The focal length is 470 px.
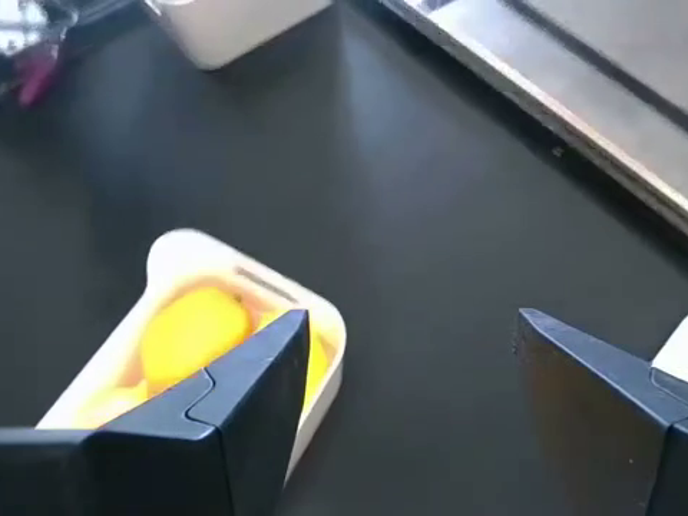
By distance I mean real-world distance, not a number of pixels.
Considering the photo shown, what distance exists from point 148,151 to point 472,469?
1.237 feet

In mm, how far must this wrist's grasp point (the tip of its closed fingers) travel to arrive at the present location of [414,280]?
250

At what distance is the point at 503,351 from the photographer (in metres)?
0.33

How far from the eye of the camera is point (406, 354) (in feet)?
1.09

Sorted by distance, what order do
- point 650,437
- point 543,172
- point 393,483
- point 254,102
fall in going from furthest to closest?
point 254,102 > point 543,172 > point 393,483 > point 650,437

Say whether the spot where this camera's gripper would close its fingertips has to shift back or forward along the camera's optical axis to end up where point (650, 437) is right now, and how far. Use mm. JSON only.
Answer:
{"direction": "back", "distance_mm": 46}

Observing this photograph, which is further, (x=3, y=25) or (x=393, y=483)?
(x=3, y=25)

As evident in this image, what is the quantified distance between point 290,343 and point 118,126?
1.438 ft

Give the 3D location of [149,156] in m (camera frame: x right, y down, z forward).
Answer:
(-0.174, -0.091, 0.433)

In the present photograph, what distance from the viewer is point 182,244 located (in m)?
0.29

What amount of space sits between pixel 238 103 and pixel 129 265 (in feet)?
0.60

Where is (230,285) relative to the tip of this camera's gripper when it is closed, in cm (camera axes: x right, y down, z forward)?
(-9.4, 0.0, 20.7)

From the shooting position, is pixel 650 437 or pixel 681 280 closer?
pixel 650 437

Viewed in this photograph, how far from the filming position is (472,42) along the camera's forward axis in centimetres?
44.5

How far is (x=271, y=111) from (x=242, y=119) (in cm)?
2.8

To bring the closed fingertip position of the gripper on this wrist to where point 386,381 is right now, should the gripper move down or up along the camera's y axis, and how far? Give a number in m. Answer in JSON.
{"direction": "down", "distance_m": 0.068}

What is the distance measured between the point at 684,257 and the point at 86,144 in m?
0.52

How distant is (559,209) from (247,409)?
0.36 meters

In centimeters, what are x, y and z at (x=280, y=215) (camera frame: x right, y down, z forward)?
(-5.2, -3.5, 39.3)

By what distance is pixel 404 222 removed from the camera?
0.38m

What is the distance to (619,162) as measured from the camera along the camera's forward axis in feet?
1.20

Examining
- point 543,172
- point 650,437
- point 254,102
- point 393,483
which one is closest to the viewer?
point 650,437

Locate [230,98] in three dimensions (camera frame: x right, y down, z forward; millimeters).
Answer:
(-109, -154, 457)

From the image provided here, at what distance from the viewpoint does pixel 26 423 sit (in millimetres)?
335

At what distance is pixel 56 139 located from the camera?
45.3 cm

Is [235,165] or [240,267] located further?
[235,165]

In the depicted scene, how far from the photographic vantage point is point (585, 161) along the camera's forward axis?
14.86 inches
